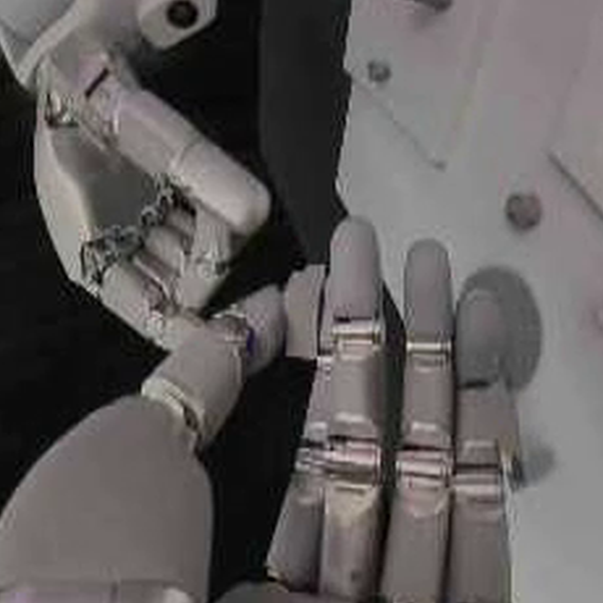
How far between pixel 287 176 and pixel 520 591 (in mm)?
530

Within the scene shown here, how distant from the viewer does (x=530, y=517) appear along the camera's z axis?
0.561 feet

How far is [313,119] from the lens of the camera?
43.3 cm

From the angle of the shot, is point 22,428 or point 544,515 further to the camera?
point 22,428

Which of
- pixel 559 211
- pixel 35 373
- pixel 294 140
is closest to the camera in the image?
pixel 559 211

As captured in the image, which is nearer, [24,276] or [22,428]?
[22,428]

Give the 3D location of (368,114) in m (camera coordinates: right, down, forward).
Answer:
(0.060, -0.133, 0.303)

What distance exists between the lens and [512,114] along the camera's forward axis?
166mm

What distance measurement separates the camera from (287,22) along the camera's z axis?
1.453 feet

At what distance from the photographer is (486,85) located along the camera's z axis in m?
0.178

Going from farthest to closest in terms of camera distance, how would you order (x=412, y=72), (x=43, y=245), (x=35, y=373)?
(x=43, y=245) > (x=35, y=373) > (x=412, y=72)

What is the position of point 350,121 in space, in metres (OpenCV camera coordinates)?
(0.048, -0.140, 0.335)

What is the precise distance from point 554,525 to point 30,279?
110.7cm

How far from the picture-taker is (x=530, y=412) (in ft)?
0.571

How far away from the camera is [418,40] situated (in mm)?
208

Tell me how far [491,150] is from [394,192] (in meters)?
0.108

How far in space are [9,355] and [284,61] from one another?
2.572 feet

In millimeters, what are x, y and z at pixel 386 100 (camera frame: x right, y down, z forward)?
(65, -121, 254)

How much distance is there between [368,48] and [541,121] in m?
0.153

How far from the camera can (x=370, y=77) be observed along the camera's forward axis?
248mm

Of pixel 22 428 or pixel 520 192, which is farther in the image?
pixel 22 428

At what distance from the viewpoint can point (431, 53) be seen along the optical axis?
20.1 centimetres

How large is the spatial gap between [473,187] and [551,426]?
0.383 ft
